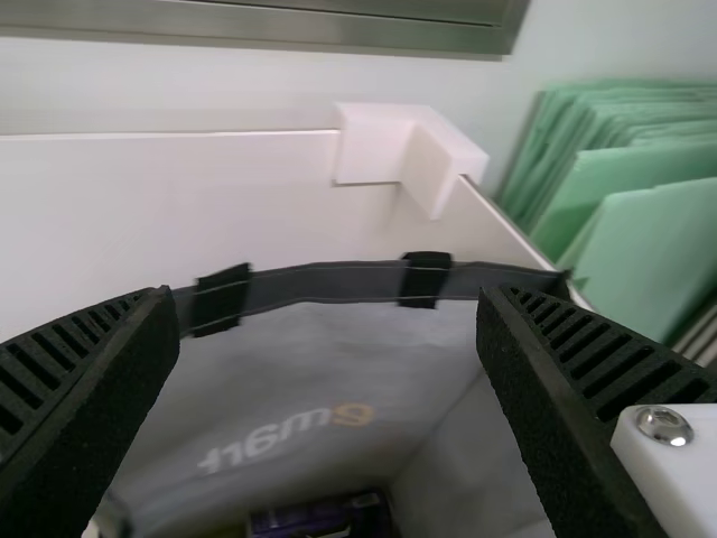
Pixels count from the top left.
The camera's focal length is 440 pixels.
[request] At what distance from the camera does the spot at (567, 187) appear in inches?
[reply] roughly 18.6in
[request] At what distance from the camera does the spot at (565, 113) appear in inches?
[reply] roughly 21.9in
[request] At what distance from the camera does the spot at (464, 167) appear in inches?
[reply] roughly 13.3in
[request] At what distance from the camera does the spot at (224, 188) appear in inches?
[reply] roughly 14.2in
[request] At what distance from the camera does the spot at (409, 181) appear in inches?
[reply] roughly 15.2in
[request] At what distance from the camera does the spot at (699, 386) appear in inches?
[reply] roughly 2.8in
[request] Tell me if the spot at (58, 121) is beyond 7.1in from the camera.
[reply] yep
